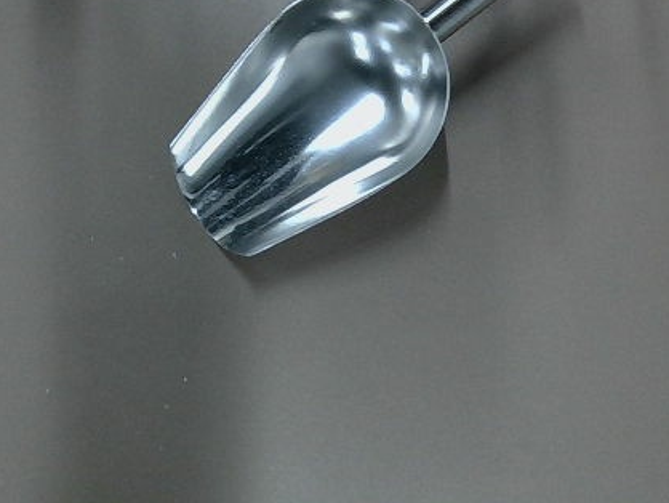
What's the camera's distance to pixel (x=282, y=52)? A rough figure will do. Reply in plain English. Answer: It's about 35 centimetres away.
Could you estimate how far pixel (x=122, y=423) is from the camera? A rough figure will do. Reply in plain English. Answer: It's roughly 37 centimetres from the lens.
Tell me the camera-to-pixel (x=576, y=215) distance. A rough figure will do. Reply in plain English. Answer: Somewhere near 37 centimetres.
